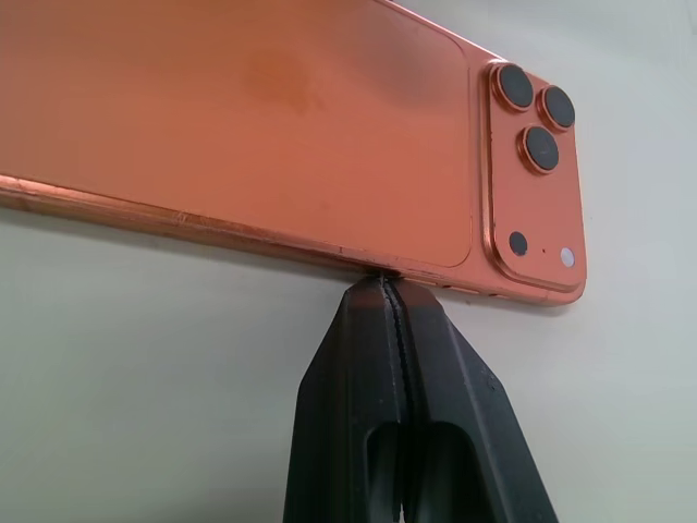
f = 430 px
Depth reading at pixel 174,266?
Roughly 0.084 m from the viewpoint.
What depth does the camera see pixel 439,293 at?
Looks like 0.107 m.
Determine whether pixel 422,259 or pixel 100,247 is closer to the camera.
It's pixel 100,247.
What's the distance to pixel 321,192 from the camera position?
I'd say 0.093 m.
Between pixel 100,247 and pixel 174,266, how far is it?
I'd say 0.013 m.
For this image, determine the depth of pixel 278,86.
0.094 m from the camera.
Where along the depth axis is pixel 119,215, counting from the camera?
I'd say 0.077 m.
